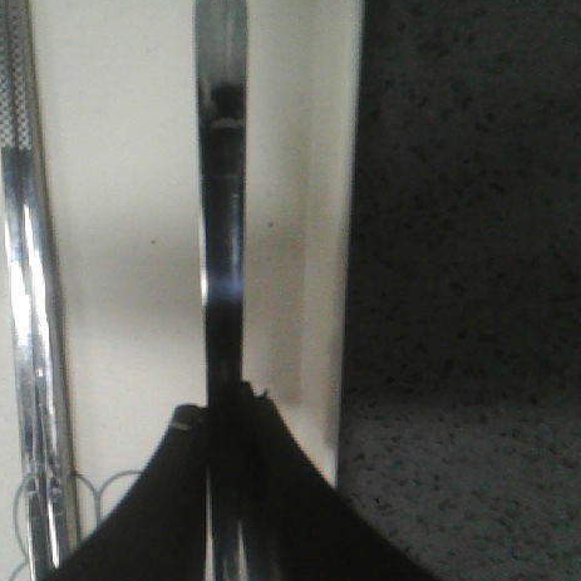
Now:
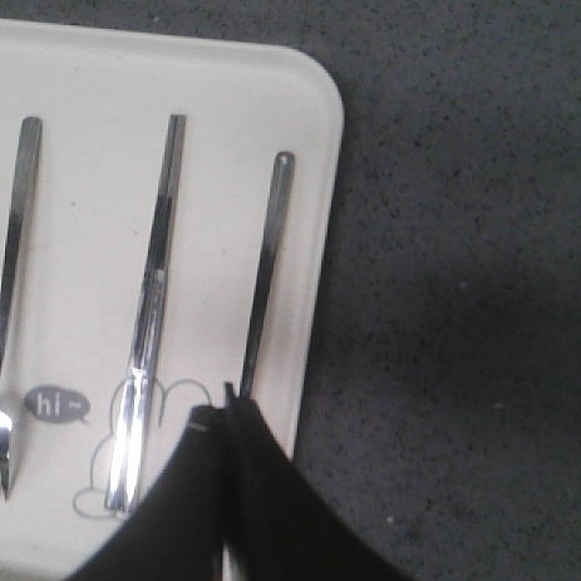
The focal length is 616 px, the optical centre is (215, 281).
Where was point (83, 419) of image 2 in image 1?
out of view
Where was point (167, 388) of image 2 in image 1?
[99, 486]
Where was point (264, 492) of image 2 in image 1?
on the gripper
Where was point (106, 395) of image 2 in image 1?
[2, 503]
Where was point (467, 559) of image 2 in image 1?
out of view
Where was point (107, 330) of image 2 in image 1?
out of view
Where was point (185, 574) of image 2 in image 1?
on the gripper
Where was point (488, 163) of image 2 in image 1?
out of view
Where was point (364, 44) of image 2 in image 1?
out of view
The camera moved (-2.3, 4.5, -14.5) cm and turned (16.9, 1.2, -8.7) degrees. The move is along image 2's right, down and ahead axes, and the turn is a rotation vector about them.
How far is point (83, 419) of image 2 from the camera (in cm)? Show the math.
Same point in image 1: out of view, so can't triangulate
Estimated depth ≈ 29.2 cm
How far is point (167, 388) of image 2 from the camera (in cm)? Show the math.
Same point in image 1: (99, 486)
Lens distortion: small
Corrected for the turn = (99, 486) rotated by (-16.9, -1.2, 8.7) degrees = (16, 692)
Parallax in y = 692 − 388 = 304 px
Pixels from centre = 692 − 281 = 411 px
Depth = (focal length × move down − pixels from centre × move ahead) ÷ parallax = (616 × 4.5 − 411 × (-14.5)) ÷ 304 = (2772 − (-5959.5)) ÷ 304 = 8731.5 ÷ 304 = 28.7 cm
